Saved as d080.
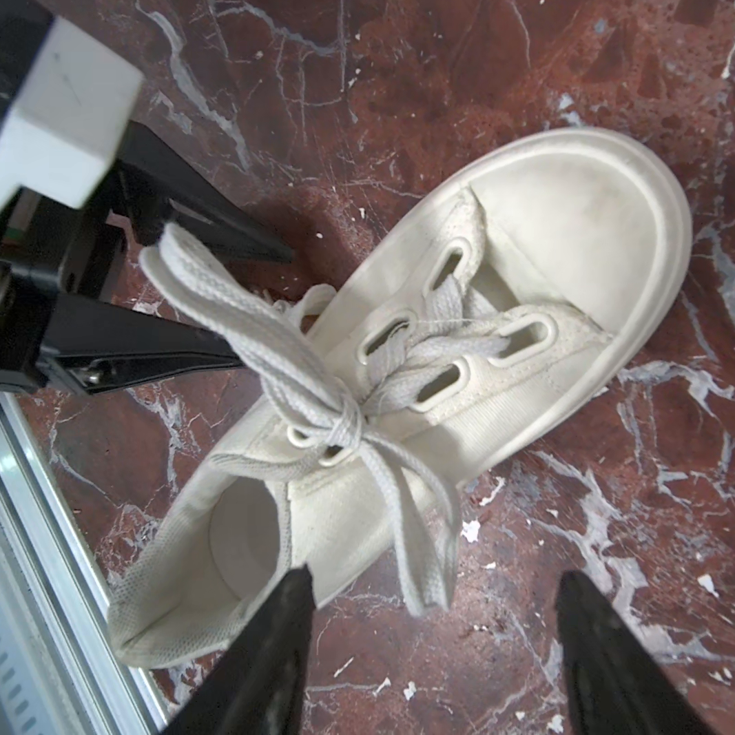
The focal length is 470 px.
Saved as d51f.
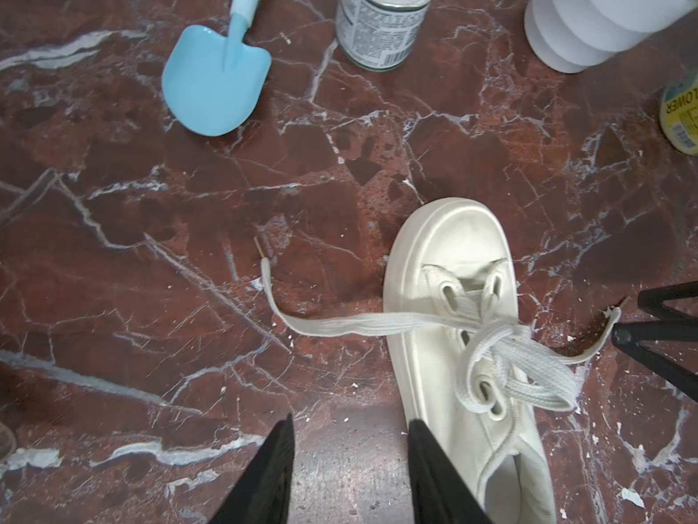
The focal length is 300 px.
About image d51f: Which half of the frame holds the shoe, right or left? right
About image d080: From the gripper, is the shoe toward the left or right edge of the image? right
